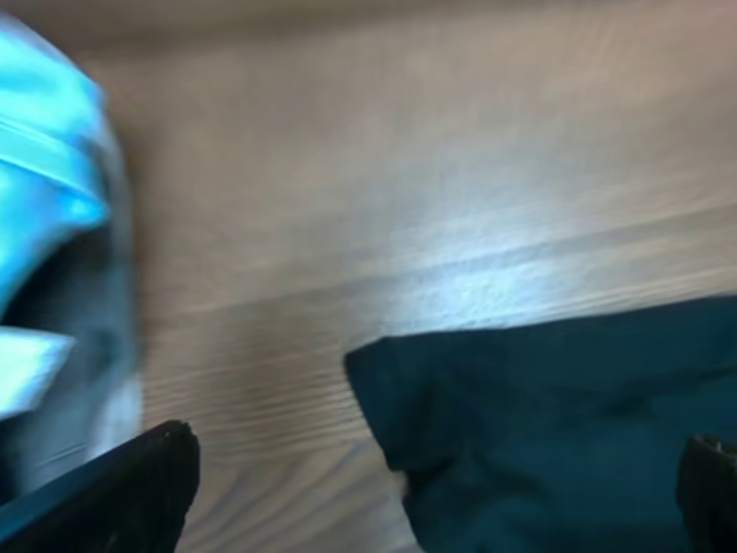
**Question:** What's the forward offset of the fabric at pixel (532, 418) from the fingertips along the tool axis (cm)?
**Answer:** 16.1 centimeters.

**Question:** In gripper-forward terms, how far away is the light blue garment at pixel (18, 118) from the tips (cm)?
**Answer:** 11.2 centimeters.

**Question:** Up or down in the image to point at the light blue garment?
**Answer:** Up.

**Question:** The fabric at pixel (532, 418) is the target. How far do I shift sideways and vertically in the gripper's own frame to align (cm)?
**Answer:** Right 5.4 centimeters and down 13.9 centimeters.

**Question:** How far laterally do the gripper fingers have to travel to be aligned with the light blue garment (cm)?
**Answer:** Left 14.8 centimeters.

